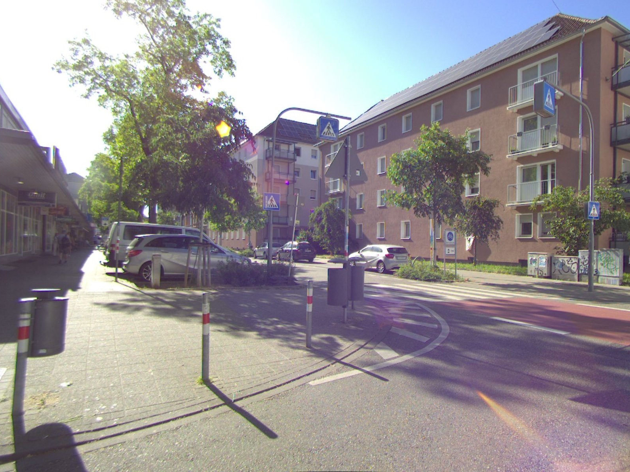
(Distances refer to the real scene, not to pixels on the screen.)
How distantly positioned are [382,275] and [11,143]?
1246cm

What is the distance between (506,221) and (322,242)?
17.4m

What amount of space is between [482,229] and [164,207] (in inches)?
637

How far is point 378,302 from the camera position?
889 centimetres

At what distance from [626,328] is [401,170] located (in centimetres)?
1194

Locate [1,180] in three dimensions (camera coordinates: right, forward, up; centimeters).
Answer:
(-1330, 1746, 228)

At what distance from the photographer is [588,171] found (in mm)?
18778

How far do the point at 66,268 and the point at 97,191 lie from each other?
5468 centimetres

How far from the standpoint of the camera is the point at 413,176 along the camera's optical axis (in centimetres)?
1818

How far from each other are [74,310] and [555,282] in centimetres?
1506

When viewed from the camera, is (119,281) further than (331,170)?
Yes

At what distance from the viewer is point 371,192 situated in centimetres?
3504

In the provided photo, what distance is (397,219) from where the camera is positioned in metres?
31.8

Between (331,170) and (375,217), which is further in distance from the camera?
(375,217)

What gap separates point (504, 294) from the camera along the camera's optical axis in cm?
1078

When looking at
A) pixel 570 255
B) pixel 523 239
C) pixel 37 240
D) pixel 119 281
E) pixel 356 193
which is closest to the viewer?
pixel 119 281

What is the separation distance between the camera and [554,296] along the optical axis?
10.5m

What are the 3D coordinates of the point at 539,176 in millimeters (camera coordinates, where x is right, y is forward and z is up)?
(14885, 24827, 3826)

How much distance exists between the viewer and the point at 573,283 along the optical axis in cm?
1417

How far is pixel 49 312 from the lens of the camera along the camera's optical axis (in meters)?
6.96

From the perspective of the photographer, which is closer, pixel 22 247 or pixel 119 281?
pixel 119 281

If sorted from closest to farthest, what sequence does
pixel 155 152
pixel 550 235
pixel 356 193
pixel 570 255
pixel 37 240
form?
pixel 155 152 → pixel 570 255 → pixel 550 235 → pixel 37 240 → pixel 356 193

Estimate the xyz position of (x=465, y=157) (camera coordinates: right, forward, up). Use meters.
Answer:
(6.25, 15.70, 3.13)
